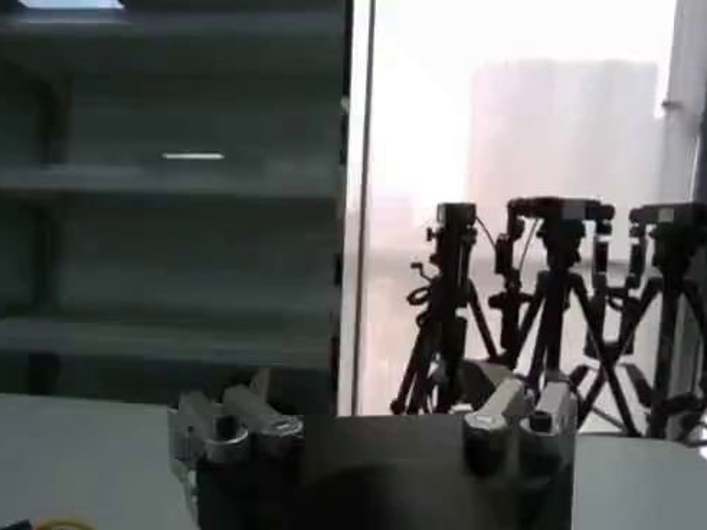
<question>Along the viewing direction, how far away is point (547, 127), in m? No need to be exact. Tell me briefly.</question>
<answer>I'd estimate 1.5 metres.</answer>
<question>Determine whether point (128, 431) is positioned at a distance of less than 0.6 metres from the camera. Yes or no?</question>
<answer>yes</answer>
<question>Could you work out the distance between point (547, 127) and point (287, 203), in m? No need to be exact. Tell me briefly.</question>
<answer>Around 0.9 metres.</answer>
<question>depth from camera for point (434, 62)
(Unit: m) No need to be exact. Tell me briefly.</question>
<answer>Around 1.5 metres.</answer>
